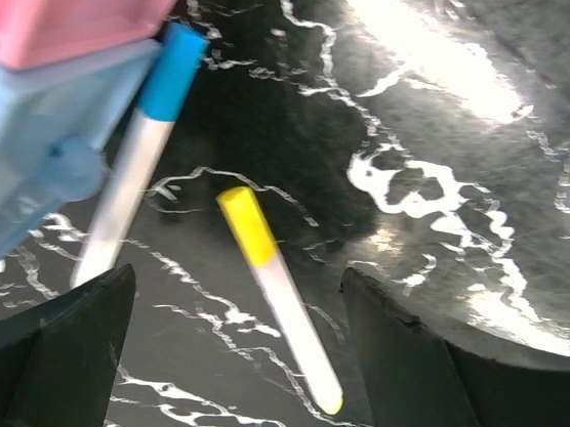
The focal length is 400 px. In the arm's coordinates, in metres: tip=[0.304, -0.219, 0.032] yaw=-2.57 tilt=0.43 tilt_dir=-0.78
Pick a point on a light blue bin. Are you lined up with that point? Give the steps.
Light blue bin: at (8, 143)
Going straight down, the gripper lands at: (244, 248)
Gap right in the image: about -0.040 m
Gap up in the image: about 0.061 m
Image right, in the arm's axes = (cos(yaw), sin(yaw)) = (cos(-2.57), sin(-2.57)) = (-0.841, -0.541)
Image up, in the arm's axes = (-sin(yaw), cos(yaw)) = (0.541, -0.841)
Move = gap right * image right + gap up * image up = -0.040 * (-0.841, -0.541) + 0.061 * (0.541, -0.841) = (0.067, -0.030) m
New position = tip + move = (0.304, -0.219) + (0.067, -0.030) = (0.371, -0.249) m
Distance to move = sqrt(0.067^2 + (-0.030)^2) = 0.073 m
Lined up (within 0.02 m)? 0.073 >= 0.02, so no
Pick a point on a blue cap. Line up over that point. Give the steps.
Blue cap: at (174, 71)
Going straight down, the gripper lands at: (244, 248)
Gap right in the image: about -0.023 m
Gap up in the image: about 0.070 m
Image right, in the arm's axes = (cos(yaw), sin(yaw)) = (cos(-2.57), sin(-2.57)) = (-0.841, -0.541)
Image up, in the arm's axes = (-sin(yaw), cos(yaw)) = (0.541, -0.841)
Move = gap right * image right + gap up * image up = -0.023 * (-0.841, -0.541) + 0.070 * (0.541, -0.841) = (0.057, -0.046) m
New position = tip + move = (0.304, -0.219) + (0.057, -0.046) = (0.361, -0.265) m
Distance to move = sqrt(0.057^2 + (-0.046)^2) = 0.073 m
Lined up before the move (within 0.02 m)? 0.073 >= 0.02, so no
